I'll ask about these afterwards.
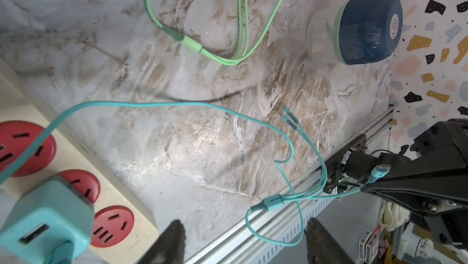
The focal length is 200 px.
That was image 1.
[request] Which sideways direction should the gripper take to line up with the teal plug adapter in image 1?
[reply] Left
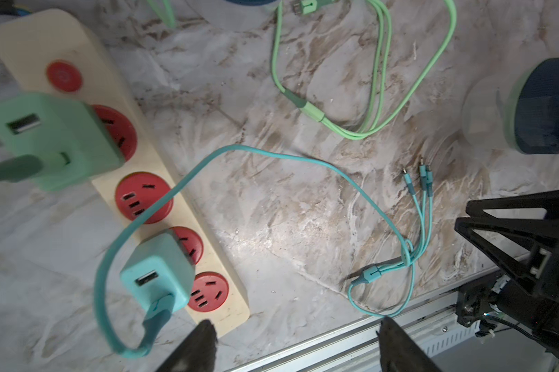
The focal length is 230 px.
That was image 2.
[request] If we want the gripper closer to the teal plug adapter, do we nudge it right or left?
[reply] Left
